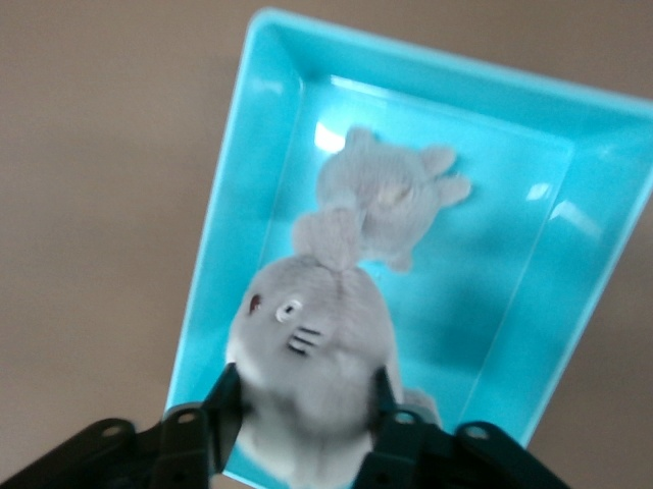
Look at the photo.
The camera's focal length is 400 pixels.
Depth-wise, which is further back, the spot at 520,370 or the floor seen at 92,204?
the floor seen at 92,204
